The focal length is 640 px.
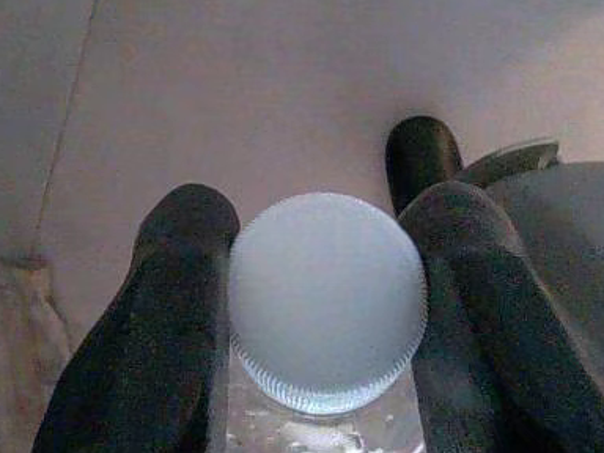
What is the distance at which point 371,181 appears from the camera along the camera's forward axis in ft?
2.033

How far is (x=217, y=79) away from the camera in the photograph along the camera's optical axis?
1.997 feet

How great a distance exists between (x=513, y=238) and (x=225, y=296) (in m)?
0.040

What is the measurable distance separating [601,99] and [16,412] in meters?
0.653

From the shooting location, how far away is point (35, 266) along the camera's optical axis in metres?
0.648

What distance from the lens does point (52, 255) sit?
64.8 cm

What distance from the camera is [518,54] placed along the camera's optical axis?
58.8 cm

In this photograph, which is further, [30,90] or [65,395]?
[30,90]

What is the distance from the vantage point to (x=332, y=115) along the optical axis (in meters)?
0.609

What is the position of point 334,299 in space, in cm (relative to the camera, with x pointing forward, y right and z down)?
(8.4, 0.4, 0.9)

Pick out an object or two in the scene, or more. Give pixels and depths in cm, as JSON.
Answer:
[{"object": "white ribbed cap", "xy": [327, 298], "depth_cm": 8.4}]

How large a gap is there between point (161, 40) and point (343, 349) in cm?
57.4

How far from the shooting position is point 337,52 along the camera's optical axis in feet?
1.959

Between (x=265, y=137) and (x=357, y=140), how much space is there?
0.089 meters

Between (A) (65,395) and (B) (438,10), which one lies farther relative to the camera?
(B) (438,10)

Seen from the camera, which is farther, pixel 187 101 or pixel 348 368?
pixel 187 101

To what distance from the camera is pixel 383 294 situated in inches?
3.31

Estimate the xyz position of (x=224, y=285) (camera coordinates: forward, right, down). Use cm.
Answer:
(8.1, -1.0, 0.7)
